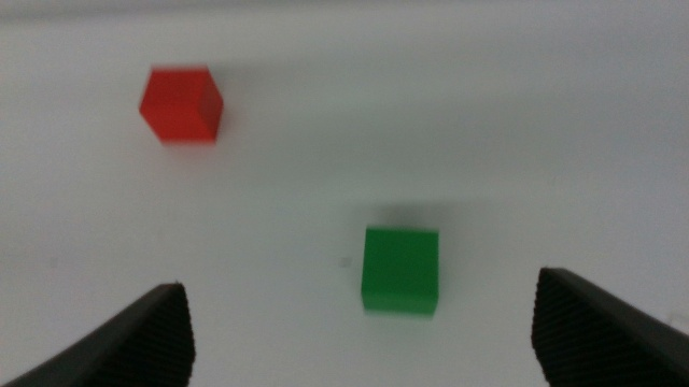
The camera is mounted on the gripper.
nearer item, the green cube at column 401, row 268 vs the red cube at column 181, row 104 = The green cube.
the red cube at column 181, row 104 measured width = 7.4 cm.
object width the green cube at column 401, row 268 = 4.7 cm.
